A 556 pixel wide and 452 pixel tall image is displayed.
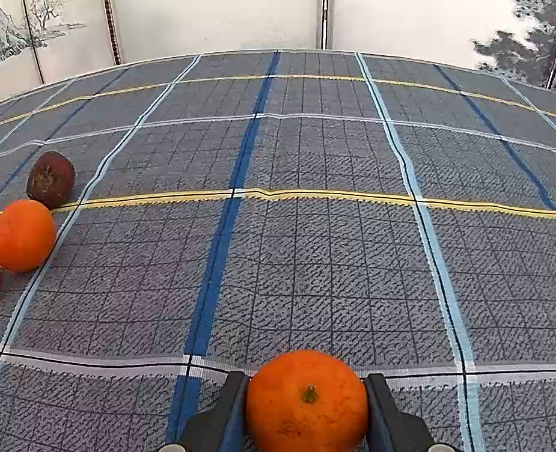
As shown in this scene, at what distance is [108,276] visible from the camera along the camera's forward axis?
0.546 feet

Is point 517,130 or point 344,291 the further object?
point 517,130

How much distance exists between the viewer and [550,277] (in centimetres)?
15.2

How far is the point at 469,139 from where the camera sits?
263 millimetres

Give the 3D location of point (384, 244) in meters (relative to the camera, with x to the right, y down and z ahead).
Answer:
(0.052, 0.008, 0.174)

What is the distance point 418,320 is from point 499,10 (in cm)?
72.5

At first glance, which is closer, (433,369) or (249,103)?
(433,369)

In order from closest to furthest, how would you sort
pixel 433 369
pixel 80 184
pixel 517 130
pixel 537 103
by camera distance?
pixel 433 369 → pixel 80 184 → pixel 517 130 → pixel 537 103

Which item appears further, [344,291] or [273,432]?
[344,291]

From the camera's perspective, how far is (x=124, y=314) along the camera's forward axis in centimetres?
14.8

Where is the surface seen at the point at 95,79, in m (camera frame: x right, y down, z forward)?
(-0.257, -0.216, 0.450)

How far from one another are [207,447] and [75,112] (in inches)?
15.41

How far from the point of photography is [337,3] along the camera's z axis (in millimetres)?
672

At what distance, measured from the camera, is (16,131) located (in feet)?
1.144

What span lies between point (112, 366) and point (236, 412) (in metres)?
0.067

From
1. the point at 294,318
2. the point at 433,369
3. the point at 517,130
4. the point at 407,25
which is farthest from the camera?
the point at 407,25

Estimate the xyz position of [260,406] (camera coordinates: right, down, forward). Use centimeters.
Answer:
(-0.5, 5.0, 9.4)

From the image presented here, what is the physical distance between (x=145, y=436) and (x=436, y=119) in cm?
30.5

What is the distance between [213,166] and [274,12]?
0.640 meters

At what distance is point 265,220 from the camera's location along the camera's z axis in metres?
0.189

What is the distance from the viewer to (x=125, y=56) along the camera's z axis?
31.19 inches

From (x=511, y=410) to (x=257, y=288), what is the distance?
0.115 meters

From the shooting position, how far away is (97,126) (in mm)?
309
